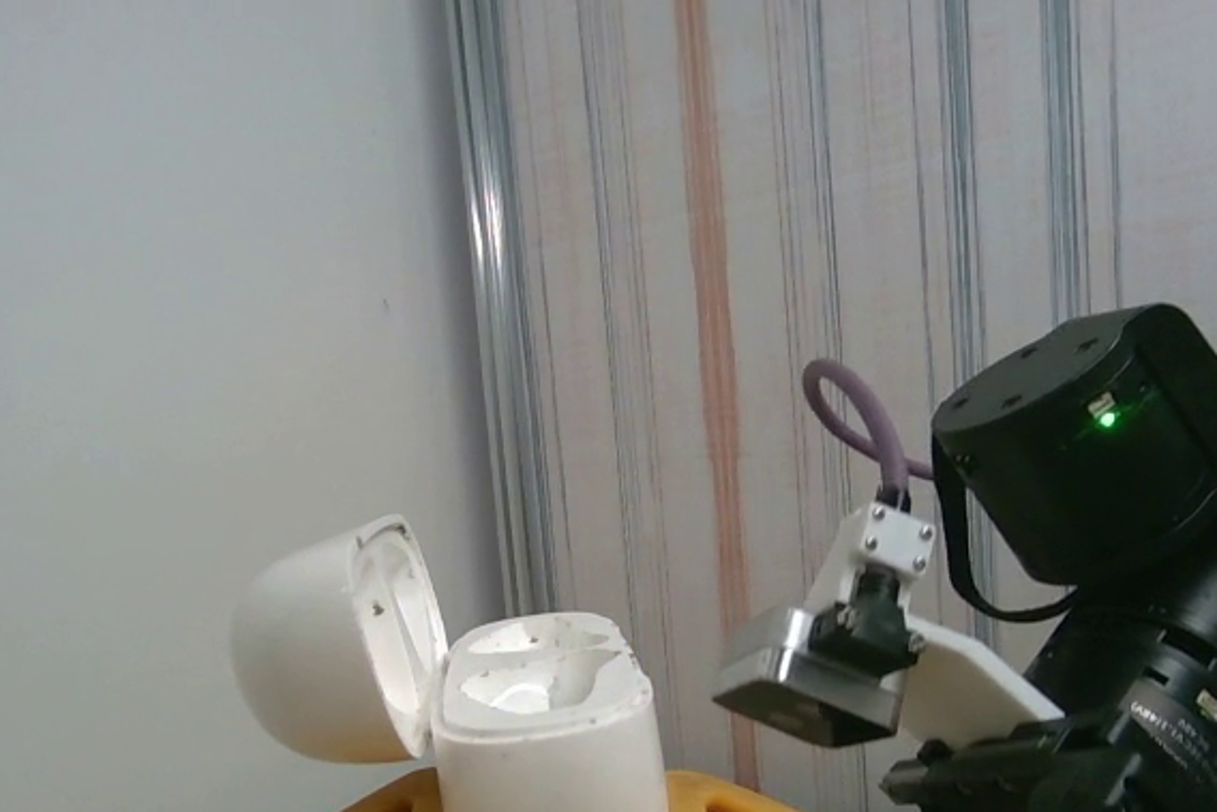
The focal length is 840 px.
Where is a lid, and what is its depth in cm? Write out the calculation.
Position in the image: (339, 633)
Edge pixels: (307, 550), (378, 761)
Size in the image = √((378 - 307)² + (761 - 550)²) = 223 px
True size ≈ 2.1 cm
Distance = focal length × true size / size in the image = 840 × 2.1 / 223 = 7.9 cm
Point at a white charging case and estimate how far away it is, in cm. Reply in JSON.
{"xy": [534, 712], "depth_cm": 6.9}
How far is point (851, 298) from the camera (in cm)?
74.2
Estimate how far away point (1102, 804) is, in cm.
16.7
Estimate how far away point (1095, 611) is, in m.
0.249
